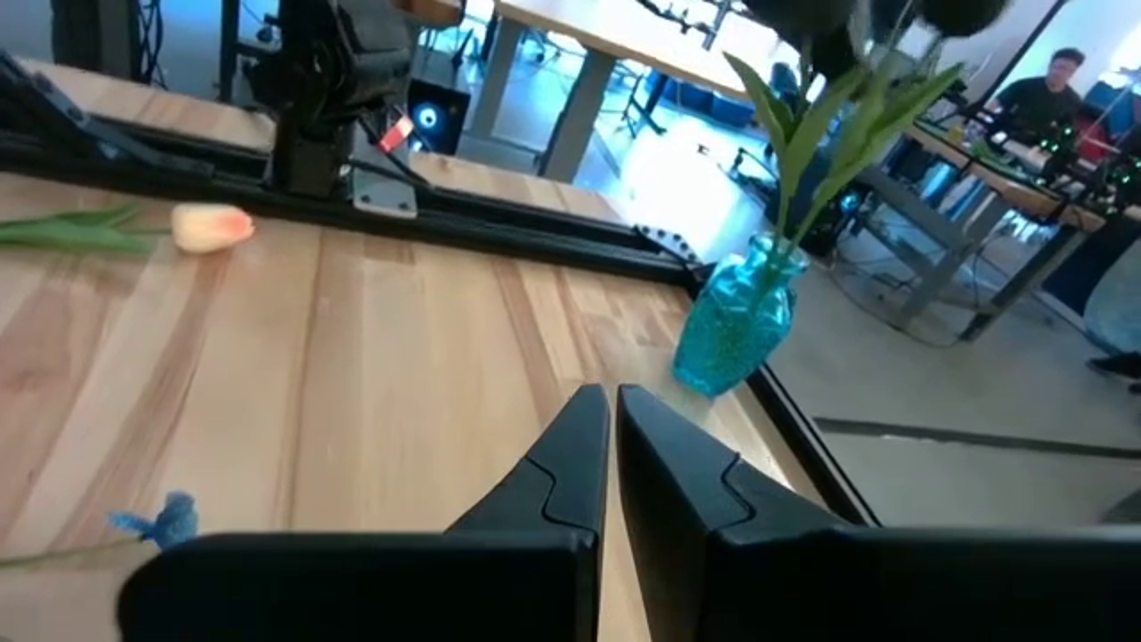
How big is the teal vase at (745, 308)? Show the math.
Physical size ≈ 12.2 cm
Opposite edges: (697, 392), (777, 254)
Apparent size = √((777 − 697)² + (392 − 254)²) = 160 px
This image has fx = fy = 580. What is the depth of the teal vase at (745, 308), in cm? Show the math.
Depth = focal length × physical size ÷ apparent size = 580 × 12.2 ÷ 160 = 44.2 cm
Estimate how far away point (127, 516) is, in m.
0.23
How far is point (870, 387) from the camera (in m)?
2.38
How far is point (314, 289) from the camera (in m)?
0.40
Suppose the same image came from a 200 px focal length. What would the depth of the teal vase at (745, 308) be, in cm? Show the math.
Depth = focal length × physical size ÷ apparent size = 200 × 12.2 ÷ 160 = 15.2 cm
